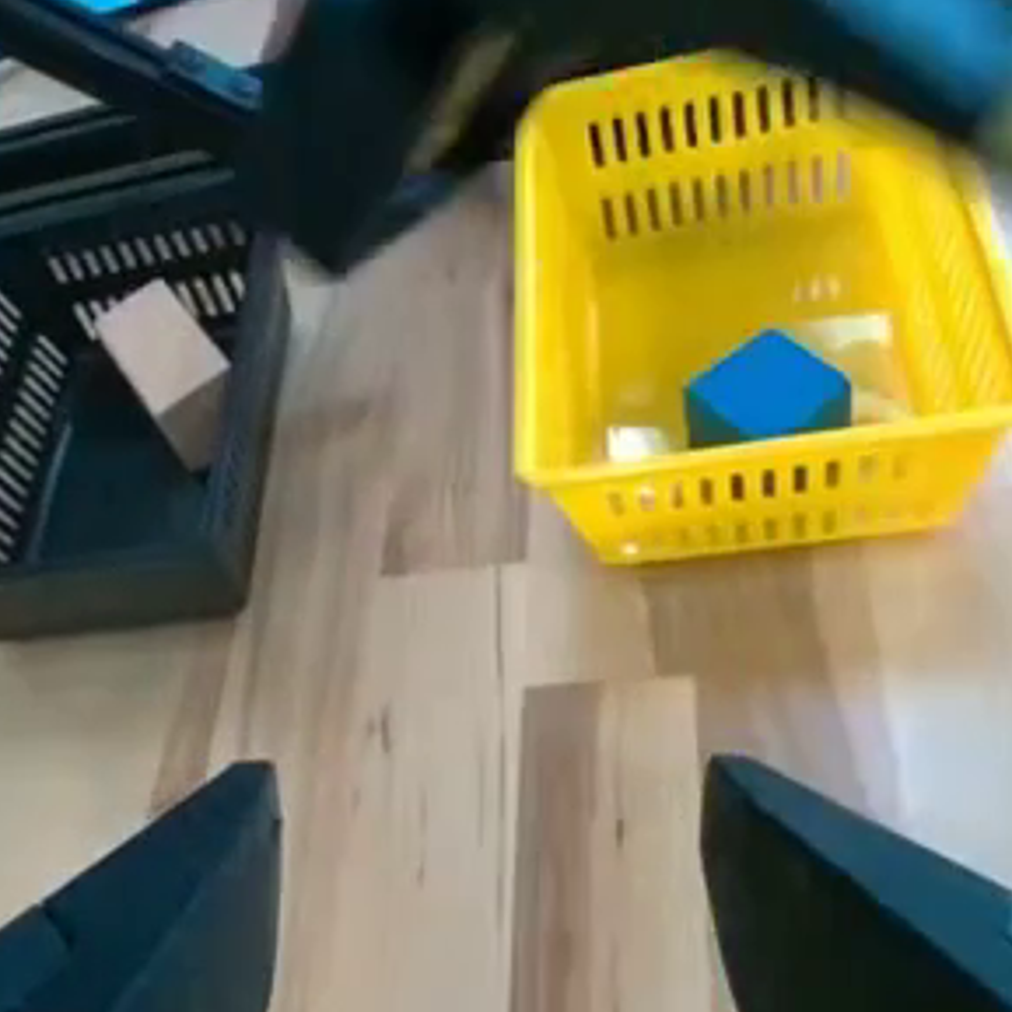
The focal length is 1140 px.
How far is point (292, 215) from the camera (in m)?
0.177
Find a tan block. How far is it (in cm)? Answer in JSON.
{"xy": [169, 358], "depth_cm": 36.8}
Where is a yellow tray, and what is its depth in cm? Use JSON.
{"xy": [737, 208], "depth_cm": 35.9}
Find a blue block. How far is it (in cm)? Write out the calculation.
Position in the image: (775, 393)
Opposite edges: (686, 396), (842, 374)
Size in pixels = √((842 - 686)² + (396 - 374)²) = 158 px
Physical size ≈ 3.8 cm
Depth = focal length · physical size / size in pixels = 1140 · 3.8 / 158 = 27.4 cm
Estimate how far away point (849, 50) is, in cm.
13.9
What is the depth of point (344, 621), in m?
0.331
